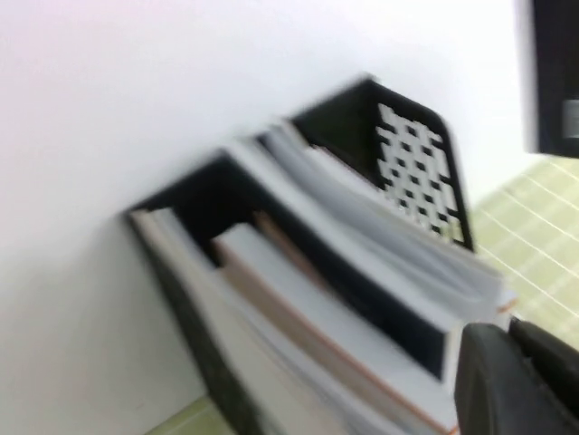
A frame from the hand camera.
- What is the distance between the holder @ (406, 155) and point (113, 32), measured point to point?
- About 28.0 centimetres
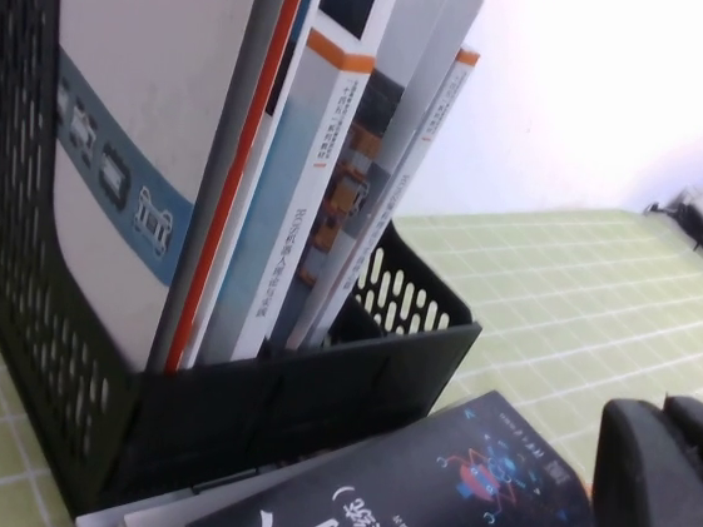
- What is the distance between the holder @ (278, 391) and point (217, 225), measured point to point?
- About 14.0 centimetres
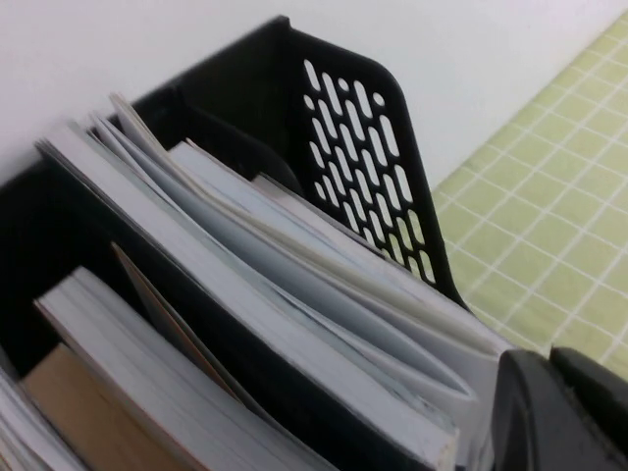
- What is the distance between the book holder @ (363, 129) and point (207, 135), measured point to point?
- About 10.7 centimetres
